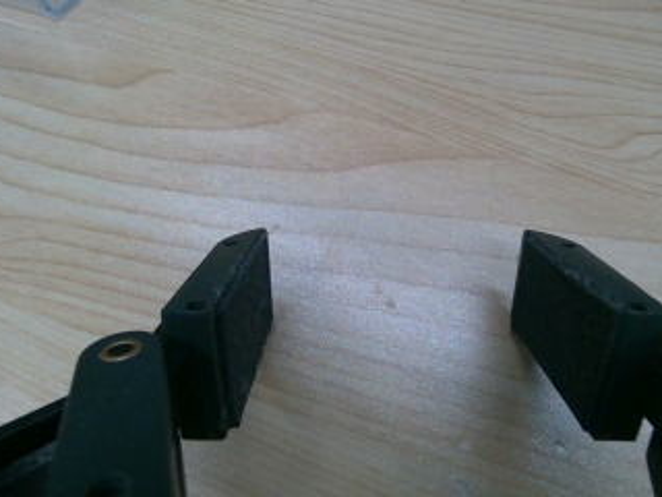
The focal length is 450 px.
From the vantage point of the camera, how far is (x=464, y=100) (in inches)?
5.58

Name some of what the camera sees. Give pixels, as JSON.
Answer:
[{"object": "strip", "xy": [52, 7]}]

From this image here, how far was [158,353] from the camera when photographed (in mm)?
64

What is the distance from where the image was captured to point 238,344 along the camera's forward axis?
0.243ft

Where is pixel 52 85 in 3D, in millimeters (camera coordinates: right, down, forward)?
(-91, -53, 152)

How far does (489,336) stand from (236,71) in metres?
0.12

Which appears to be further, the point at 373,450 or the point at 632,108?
the point at 632,108

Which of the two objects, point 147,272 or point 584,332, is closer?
point 584,332

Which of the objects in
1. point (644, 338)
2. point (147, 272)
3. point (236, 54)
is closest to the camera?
point (644, 338)

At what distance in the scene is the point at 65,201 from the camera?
13.1 centimetres

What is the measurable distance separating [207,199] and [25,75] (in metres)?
0.09

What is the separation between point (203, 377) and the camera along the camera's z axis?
0.07 m

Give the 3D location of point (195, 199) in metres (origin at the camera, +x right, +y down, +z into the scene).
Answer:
(-0.038, -0.014, 0.129)

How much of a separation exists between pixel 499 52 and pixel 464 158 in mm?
50

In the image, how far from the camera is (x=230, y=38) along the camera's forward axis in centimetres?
16.0

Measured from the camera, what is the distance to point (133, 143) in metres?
0.14

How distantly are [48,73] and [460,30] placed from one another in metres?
0.14

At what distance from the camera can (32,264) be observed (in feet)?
0.40
